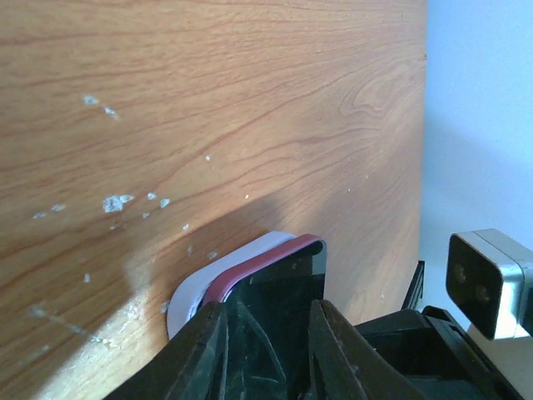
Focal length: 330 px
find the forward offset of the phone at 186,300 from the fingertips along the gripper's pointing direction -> approx. 11 mm
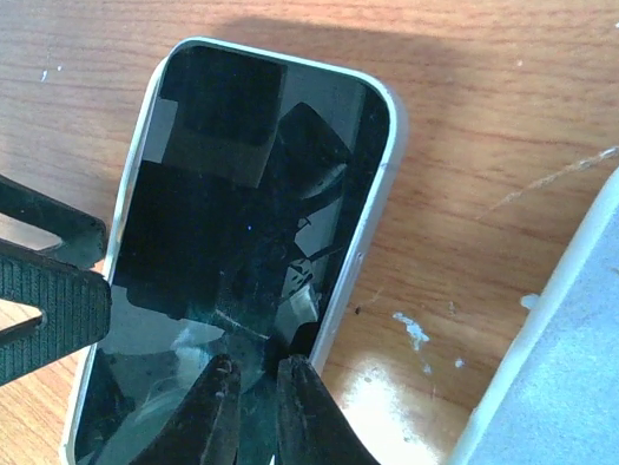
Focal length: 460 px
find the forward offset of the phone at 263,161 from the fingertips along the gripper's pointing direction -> approx. 32 mm
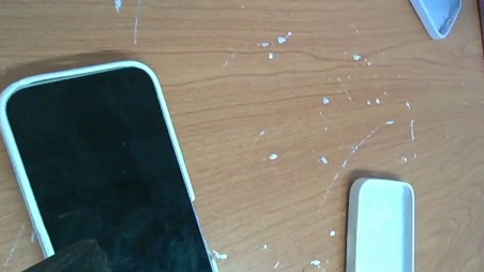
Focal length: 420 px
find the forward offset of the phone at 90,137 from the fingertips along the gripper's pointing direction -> approx. 107 mm
